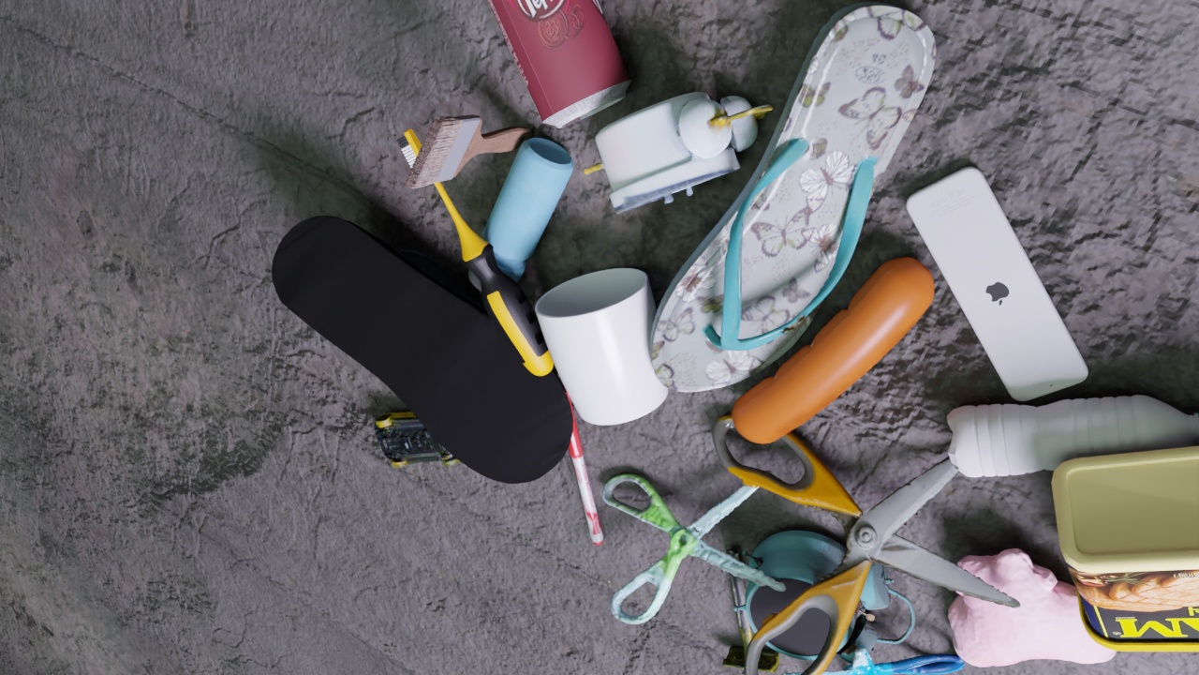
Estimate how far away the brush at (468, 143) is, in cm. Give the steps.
Opposite edges: (406, 180), (531, 132)
True span across the line of sight ≈ 8.6 cm
Span in the image = sqrt((531 - 406)^2 + (180 - 132)^2) = 134 px
Focal length ≈ 860 px
Distance = focal length * true span / span in the image = 860 * 8.6 / 134 = 55.2 cm
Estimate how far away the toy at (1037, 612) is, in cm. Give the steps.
Opposite edges: (955, 652), (1115, 652)
True span across the line of sight ≈ 10.5 cm
Span in the image = 1115 - 955 = 160 px
Distance = focal length * true span / span in the image = 860 * 10.5 / 160 = 56.4 cm
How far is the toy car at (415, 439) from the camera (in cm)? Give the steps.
Opposite edges: (396, 412), (446, 465)
True span across the line of sight ≈ 6.4 cm
Span in the image = sqrt((446 - 396)^2 + (465 - 412)^2) = 73 px
Distance = focal length * true span / span in the image = 860 * 6.4 / 73 = 75.4 cm
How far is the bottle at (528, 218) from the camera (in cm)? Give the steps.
Opposite edges: (556, 142), (498, 267)
True span across the line of sight ≈ 10.0 cm
Span in the image = sqrt((556 - 498)^2 + (267 - 142)^2) = 138 px
Distance = focal length * true span / span in the image = 860 * 10.0 / 138 = 62.3 cm
